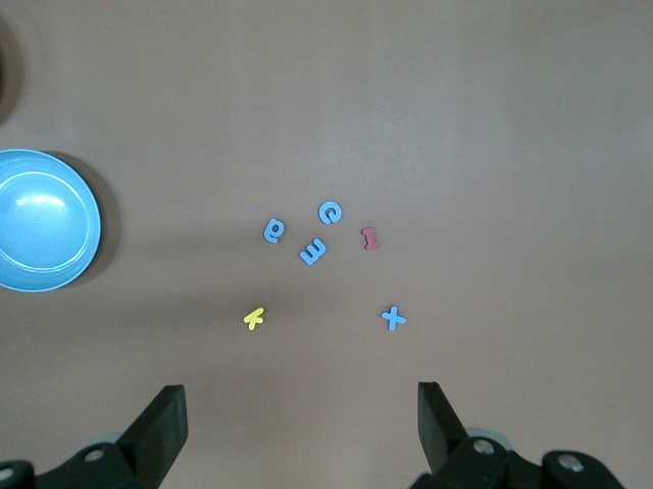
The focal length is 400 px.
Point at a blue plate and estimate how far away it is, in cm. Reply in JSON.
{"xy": [51, 226], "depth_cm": 55.7}
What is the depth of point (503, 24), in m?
0.545
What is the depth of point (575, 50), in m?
0.553
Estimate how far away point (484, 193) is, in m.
0.578
